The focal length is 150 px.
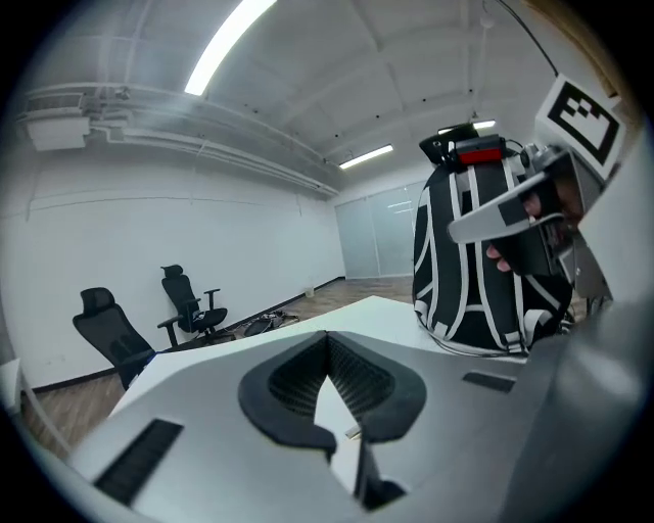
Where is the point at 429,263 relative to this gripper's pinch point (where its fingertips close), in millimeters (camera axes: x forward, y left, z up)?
(189, -221, 46)

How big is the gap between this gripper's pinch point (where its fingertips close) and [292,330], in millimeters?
439

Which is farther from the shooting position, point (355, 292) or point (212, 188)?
point (355, 292)

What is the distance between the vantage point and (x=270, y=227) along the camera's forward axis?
10.113 feet

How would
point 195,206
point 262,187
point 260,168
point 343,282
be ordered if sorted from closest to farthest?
point 195,206
point 260,168
point 262,187
point 343,282

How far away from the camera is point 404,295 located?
8.530 feet

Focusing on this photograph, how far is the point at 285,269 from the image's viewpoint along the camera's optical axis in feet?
10.884

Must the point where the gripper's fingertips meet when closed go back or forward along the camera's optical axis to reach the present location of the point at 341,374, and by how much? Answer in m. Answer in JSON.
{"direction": "back", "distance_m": 0.027}

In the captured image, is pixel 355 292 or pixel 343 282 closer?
pixel 355 292

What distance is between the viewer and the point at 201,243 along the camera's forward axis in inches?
76.84

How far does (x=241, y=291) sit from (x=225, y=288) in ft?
0.987

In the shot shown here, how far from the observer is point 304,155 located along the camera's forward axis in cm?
336.5

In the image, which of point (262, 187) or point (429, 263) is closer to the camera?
point (429, 263)

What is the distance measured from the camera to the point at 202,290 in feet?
6.229

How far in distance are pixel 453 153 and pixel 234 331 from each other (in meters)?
2.871

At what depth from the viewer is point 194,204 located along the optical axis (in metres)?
1.862

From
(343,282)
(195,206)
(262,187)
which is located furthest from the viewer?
(343,282)

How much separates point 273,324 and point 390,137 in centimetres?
500.8

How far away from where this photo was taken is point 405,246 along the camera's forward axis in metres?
3.752

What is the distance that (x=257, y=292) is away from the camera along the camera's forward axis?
2.680 meters

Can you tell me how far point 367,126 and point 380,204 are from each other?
2093mm

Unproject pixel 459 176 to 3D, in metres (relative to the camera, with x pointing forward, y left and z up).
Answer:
(0.214, -0.253, 0.158)

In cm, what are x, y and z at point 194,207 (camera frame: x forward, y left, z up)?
(186.3, 198.6, 78.9)

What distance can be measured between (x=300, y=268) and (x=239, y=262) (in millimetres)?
1541

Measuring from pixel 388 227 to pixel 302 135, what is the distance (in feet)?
10.543

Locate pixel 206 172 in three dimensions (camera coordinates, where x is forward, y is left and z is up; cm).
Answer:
(199.2, 197.8, 146.8)

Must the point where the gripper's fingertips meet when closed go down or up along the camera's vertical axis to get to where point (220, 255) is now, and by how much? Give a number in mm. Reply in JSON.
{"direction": "up", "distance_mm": 111}
